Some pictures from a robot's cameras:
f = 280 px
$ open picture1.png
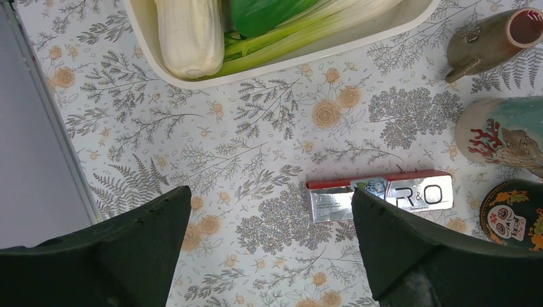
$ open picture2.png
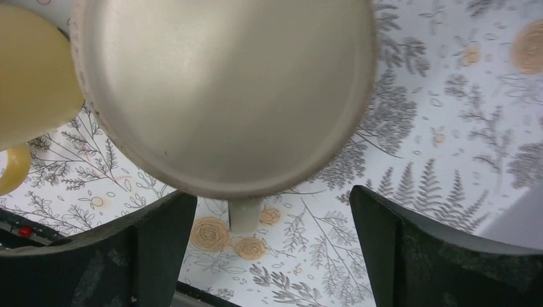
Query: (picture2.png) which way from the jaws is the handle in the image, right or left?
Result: left
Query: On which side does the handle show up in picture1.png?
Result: right
